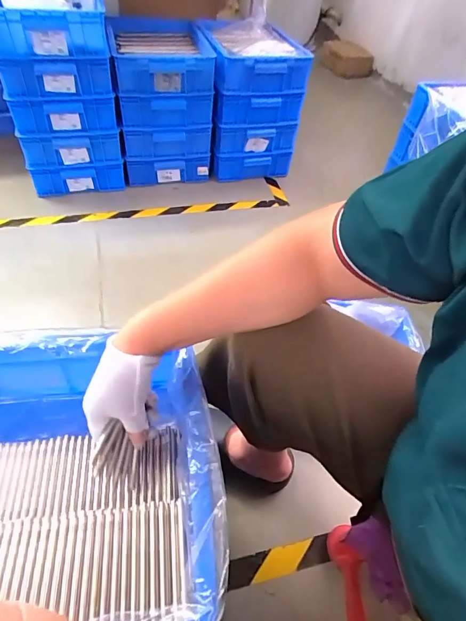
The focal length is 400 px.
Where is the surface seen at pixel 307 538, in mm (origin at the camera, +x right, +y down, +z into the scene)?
(136, 413, 720)

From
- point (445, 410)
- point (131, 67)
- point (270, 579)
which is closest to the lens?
point (445, 410)

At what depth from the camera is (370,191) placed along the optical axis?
0.315 m

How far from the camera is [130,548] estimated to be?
1.157 ft

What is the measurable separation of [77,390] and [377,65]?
242.7 cm

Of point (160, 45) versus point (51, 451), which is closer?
point (51, 451)

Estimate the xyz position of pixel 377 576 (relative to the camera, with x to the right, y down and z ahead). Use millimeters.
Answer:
(186, 342, 511)

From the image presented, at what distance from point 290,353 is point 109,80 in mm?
998

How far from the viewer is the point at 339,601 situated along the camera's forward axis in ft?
2.171

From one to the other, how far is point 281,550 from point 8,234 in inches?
41.91

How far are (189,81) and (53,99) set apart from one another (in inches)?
15.13

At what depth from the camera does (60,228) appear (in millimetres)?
1171

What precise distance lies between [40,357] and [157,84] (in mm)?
976

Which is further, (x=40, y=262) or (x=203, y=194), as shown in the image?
(x=203, y=194)

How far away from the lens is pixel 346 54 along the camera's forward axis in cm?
211.8

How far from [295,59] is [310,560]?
1.304m

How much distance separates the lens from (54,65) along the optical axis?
3.232 feet

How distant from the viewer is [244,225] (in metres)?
1.299

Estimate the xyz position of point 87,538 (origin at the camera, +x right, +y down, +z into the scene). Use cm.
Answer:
(-13.0, 20.4, 35.5)

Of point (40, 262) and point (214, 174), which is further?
point (214, 174)

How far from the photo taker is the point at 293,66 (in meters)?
1.219

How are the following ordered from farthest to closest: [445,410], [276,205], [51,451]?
[276,205] > [51,451] > [445,410]

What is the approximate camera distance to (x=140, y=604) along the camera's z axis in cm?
32.0
